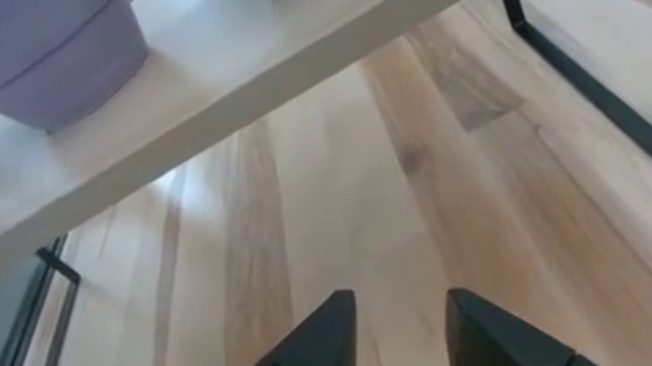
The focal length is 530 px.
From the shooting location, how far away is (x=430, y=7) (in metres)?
0.155

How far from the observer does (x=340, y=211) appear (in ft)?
1.088

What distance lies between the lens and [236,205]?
0.399 meters

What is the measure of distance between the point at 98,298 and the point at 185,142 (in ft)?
0.949

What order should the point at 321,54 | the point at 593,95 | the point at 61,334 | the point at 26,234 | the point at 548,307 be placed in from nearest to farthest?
the point at 321,54, the point at 26,234, the point at 548,307, the point at 593,95, the point at 61,334

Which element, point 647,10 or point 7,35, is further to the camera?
point 647,10

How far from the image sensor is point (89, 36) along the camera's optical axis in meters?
0.203

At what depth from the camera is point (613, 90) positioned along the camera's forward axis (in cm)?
28.4

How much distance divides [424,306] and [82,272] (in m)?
0.323

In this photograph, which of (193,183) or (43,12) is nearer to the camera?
(43,12)

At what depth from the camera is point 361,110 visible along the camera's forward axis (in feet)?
1.312

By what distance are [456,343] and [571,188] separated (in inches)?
7.48

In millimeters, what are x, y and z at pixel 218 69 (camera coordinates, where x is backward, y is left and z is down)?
(-181, 36, -38)

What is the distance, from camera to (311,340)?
0.261ft

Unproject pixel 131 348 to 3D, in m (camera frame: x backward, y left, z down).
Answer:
(-0.345, 0.127, 0.109)

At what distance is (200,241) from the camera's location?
1.281 feet

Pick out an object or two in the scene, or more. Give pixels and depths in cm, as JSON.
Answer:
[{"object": "shelf board", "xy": [234, 100], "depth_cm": 16.5}]

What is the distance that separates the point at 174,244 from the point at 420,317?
22.6 centimetres
